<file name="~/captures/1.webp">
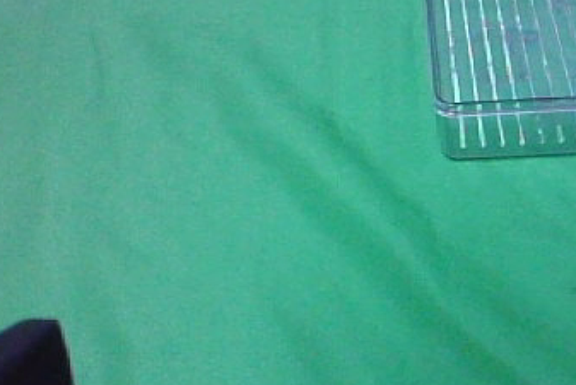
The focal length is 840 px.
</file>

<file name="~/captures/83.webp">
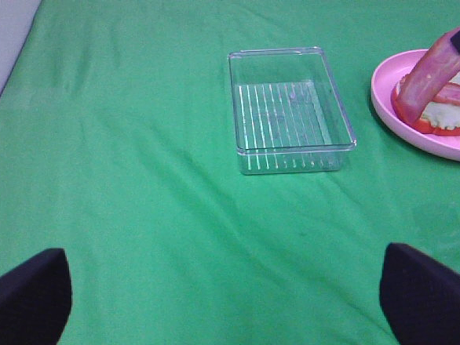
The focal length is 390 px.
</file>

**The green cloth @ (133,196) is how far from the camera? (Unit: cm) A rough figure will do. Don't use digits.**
forty-four centimetres

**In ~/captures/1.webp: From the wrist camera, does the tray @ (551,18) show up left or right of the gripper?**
right

